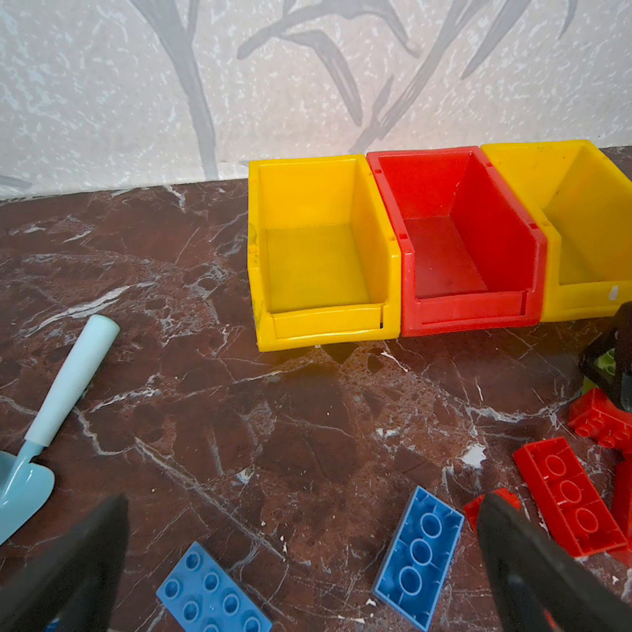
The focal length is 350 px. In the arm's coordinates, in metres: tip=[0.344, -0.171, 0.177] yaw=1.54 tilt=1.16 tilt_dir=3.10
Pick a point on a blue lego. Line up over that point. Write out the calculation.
Blue lego: at (417, 560)
Where the gripper would land: (298, 578)
Offset right in the image ≈ 0.073 m
Offset up in the image ≈ 0.006 m
Image right, in the arm's axes = (cos(yaw), sin(yaw)) = (cos(1.54), sin(1.54)) = (0.031, 1.000)
Image up, in the arm's axes = (-sin(yaw), cos(yaw)) = (-1.000, 0.031)
Move = offset right * image right + offset up * image up = 0.073 * (0.031, 1.000) + 0.006 * (-1.000, 0.031) = (-0.004, 0.073) m
Target = tip + move = (0.344, -0.171) + (-0.004, 0.073) = (0.340, -0.098) m
Length of the move = sqrt((-0.004)^2 + 0.073^2) = 0.073 m
Already lined up (within 0.02 m)? 0.073 >= 0.02, so no
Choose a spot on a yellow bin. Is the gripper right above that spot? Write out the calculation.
Yellow bin: at (322, 246)
Where the gripper would land: (298, 578)
Offset right in the image ≈ 0.028 m
Offset up in the image ≈ 0.283 m
Image right, in the arm's axes = (cos(yaw), sin(yaw)) = (cos(1.54), sin(1.54)) = (0.031, 1.000)
Image up, in the arm's axes = (-sin(yaw), cos(yaw)) = (-1.000, 0.031)
Move = offset right * image right + offset up * image up = 0.028 * (0.031, 1.000) + 0.283 * (-1.000, 0.031) = (-0.282, 0.037) m
Target = tip + move = (0.344, -0.171) + (-0.282, 0.037) = (0.062, -0.134) m
Length of the move = sqrt((-0.282)^2 + 0.037^2) = 0.284 m
Lined up (within 0.02 m)? 0.284 >= 0.02, so no
